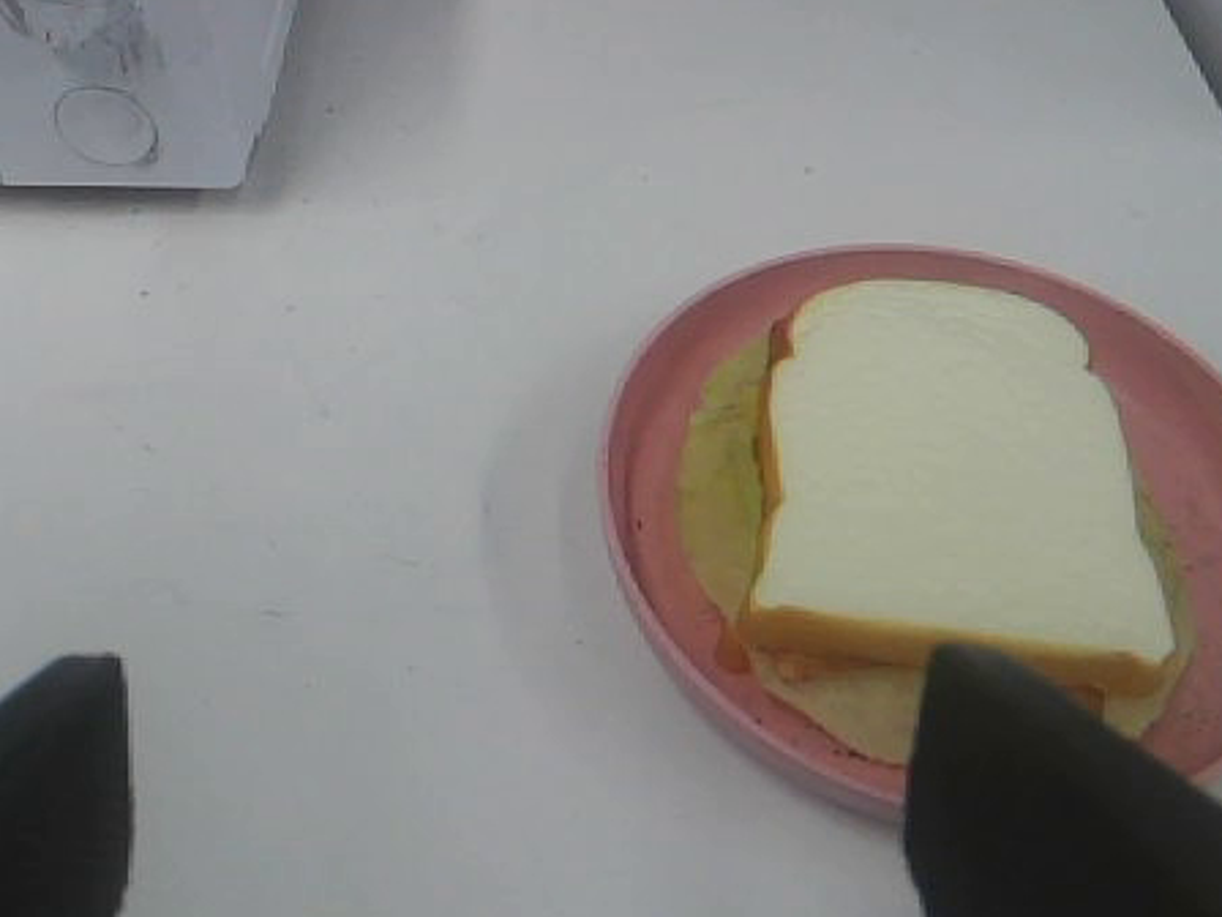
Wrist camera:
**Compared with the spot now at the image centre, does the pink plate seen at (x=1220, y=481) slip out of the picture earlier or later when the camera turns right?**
Later.

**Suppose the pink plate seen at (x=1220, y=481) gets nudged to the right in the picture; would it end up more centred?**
No.

